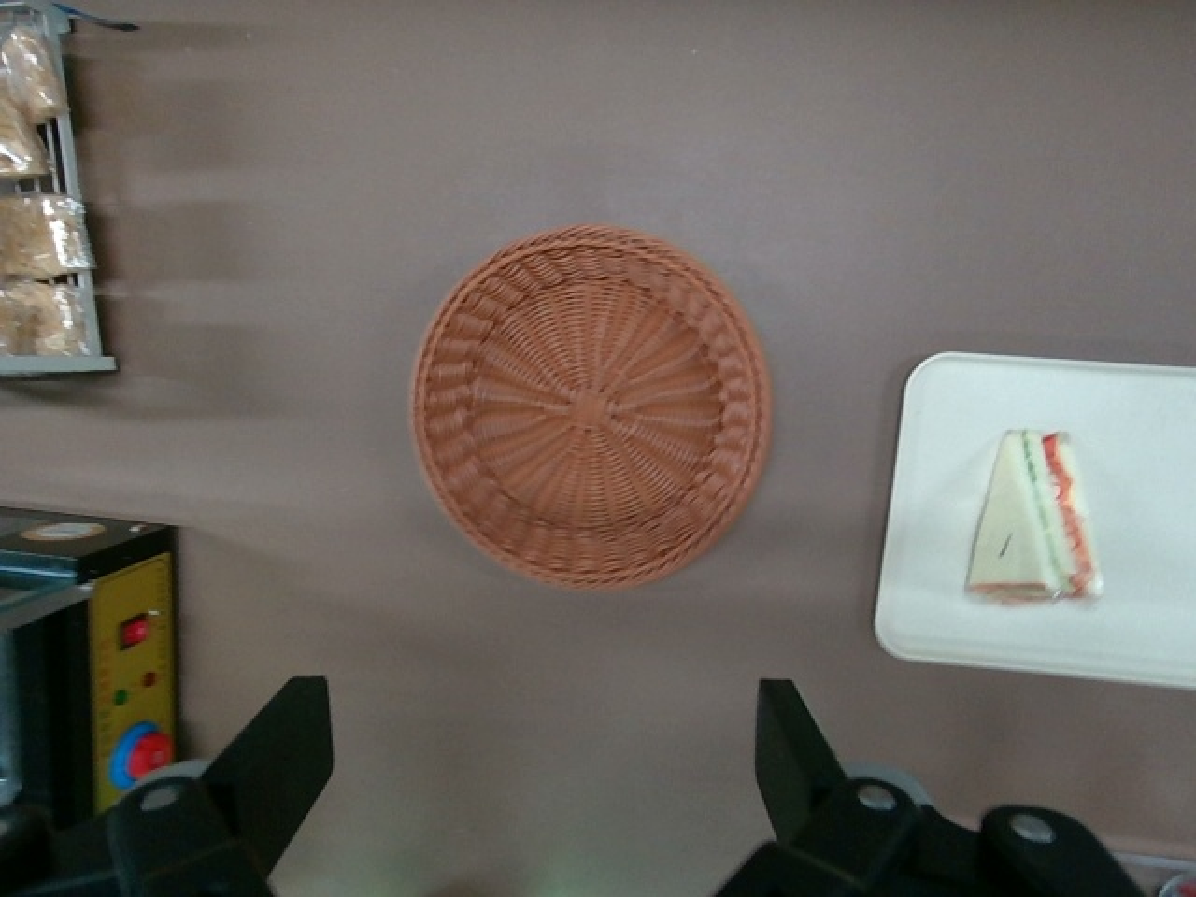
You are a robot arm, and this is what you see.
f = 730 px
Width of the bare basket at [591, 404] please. 292 millimetres
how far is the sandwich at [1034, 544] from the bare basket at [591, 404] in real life 380 millimetres
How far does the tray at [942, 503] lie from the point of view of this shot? 615 millimetres
